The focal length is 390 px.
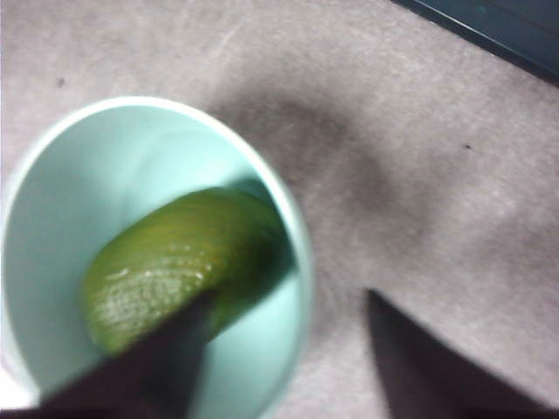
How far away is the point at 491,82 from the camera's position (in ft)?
0.463

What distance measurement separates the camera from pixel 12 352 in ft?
0.465

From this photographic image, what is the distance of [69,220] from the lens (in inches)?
6.29

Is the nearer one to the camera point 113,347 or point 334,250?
point 113,347

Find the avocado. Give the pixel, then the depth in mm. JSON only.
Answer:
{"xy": [175, 262], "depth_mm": 121}

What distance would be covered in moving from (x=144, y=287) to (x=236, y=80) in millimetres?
99

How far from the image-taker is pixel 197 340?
107mm

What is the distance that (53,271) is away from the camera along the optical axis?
0.517 feet

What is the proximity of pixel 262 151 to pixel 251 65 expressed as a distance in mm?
38

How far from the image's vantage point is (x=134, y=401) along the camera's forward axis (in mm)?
75

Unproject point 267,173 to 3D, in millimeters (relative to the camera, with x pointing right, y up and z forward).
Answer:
(-5, 10, 113)

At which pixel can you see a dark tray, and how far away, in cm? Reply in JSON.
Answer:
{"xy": [499, 25], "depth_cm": 13.6}

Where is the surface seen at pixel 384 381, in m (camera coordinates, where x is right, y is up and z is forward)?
(0.026, -0.046, 0.105)

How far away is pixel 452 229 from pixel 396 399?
72mm

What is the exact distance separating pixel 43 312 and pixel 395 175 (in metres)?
0.146

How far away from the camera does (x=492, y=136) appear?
0.141 meters

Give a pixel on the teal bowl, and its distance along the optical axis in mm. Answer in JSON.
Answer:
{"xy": [52, 201], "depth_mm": 153}

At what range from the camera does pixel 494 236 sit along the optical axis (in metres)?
0.142

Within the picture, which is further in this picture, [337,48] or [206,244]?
[337,48]

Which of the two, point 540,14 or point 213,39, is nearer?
point 540,14
